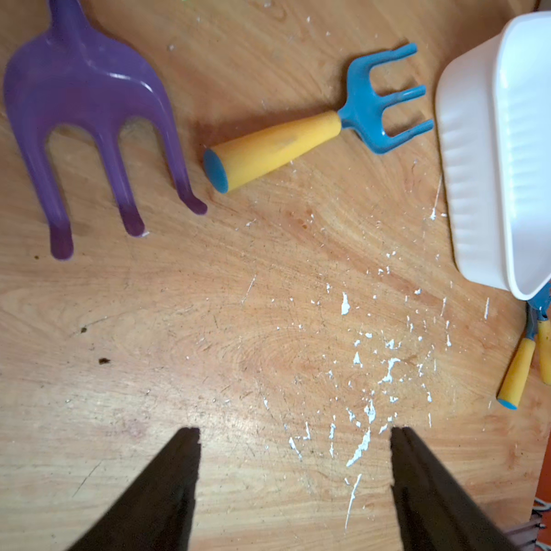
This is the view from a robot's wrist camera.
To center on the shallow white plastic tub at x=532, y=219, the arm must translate right.
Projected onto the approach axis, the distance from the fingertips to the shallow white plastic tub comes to 12.2 in.
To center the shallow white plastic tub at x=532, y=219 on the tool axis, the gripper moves 12.0 in to the right and 1.5 in down.
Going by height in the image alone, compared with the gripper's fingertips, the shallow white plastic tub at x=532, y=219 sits higher.
